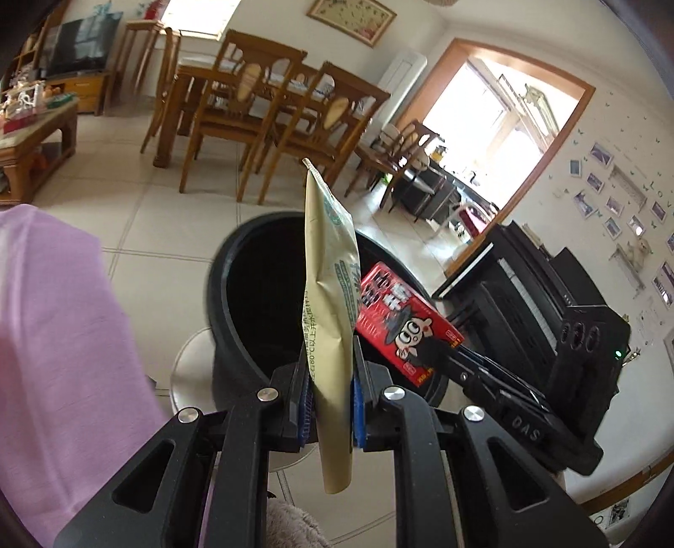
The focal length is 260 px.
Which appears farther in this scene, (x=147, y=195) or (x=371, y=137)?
(x=371, y=137)

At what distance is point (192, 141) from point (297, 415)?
60.67 inches

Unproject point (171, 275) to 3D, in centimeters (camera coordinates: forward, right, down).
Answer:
(96.0, -67.7, -2.7)

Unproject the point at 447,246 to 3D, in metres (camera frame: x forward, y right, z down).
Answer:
(2.910, 1.410, -0.435)

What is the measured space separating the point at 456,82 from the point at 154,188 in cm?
396.3

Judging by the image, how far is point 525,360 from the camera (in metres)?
1.000

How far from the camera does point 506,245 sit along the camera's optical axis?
1.312 m

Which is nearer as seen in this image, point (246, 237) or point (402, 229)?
point (246, 237)

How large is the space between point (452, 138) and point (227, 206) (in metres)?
3.621

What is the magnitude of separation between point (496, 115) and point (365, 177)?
2.966 meters

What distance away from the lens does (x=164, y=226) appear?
109.9 cm

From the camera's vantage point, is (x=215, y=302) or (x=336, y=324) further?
(x=215, y=302)

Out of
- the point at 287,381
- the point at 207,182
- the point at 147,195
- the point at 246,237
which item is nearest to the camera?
the point at 287,381

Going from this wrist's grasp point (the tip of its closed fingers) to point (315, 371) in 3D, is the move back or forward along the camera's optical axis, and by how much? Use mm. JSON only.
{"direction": "back", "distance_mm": 40}

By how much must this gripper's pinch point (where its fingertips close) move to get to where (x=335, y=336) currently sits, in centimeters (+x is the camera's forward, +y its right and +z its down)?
(-3.9, 0.2, -1.5)

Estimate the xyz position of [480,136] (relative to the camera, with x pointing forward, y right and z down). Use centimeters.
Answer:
(334.7, 251.9, -245.3)

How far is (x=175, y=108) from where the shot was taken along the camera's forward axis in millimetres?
1117

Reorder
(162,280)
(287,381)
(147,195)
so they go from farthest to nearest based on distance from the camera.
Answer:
(147,195) → (162,280) → (287,381)

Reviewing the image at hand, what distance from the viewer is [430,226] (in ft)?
10.045

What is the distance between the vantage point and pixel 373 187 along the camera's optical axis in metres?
2.864

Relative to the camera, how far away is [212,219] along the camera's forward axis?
4.276ft

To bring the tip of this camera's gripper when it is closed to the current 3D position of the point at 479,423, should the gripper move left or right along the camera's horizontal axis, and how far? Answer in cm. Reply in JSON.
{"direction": "right", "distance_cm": 4.4}

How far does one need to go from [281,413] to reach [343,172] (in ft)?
9.827

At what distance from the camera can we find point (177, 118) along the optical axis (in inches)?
47.19

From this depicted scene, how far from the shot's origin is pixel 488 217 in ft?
8.227

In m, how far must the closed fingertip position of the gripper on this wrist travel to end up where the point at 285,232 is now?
0.166

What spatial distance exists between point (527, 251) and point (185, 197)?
2.058 meters
